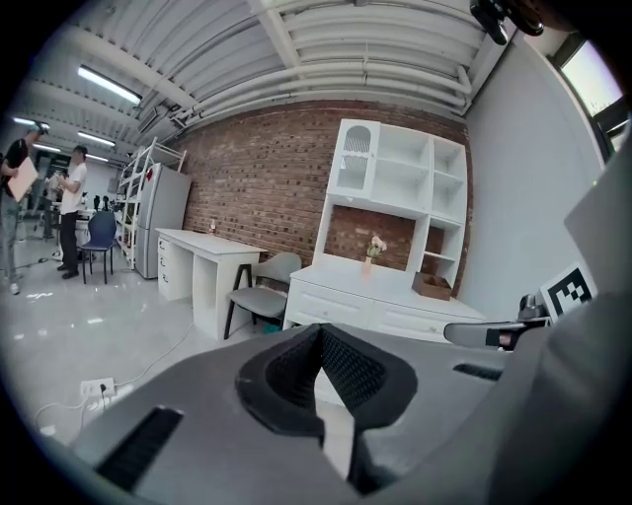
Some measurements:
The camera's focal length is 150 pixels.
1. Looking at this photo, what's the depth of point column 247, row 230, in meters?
1.522 meters from the camera.
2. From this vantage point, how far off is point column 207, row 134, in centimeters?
Point column 207, row 134 sits about 173.0 centimeters away.
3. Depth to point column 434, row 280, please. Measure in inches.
The camera is 30.2 inches from point column 434, row 280.
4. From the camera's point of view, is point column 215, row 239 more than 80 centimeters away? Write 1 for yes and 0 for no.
1
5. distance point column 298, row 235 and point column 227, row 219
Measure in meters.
~0.939 meters
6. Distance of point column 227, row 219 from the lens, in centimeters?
That's 159.4 centimeters.
